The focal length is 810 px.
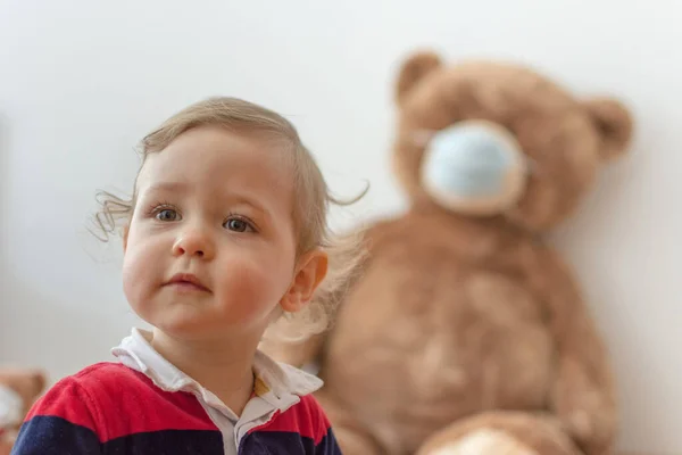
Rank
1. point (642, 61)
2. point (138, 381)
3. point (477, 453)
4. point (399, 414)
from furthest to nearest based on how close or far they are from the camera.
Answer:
point (642, 61)
point (399, 414)
point (477, 453)
point (138, 381)

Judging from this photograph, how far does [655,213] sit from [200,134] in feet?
3.60

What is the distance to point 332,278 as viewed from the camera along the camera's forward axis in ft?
2.87

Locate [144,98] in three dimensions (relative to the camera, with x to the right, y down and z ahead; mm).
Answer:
(-351, -231, 1453)

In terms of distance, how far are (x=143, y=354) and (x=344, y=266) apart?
1.04 ft

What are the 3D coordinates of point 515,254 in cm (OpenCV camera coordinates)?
(30, 5, 140)

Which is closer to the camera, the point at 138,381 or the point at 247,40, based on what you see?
the point at 138,381

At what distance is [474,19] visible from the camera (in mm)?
1603

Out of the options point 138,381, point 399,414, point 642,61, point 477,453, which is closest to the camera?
point 138,381

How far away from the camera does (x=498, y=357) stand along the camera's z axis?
1.30 meters

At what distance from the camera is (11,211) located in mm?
1430

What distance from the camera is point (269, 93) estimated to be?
1.58 m

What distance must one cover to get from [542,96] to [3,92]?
0.93 meters

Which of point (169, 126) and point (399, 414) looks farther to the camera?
point (399, 414)

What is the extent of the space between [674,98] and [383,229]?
601 mm

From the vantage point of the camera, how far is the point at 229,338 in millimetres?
660

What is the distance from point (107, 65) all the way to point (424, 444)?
86 centimetres

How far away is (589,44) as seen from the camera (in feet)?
5.09

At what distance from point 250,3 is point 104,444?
3.87 feet

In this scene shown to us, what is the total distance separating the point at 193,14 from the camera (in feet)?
5.07

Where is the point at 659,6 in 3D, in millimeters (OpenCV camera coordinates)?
(597, -414, 1522)

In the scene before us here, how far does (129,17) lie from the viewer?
1480 millimetres

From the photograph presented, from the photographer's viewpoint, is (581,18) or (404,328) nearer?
(404,328)
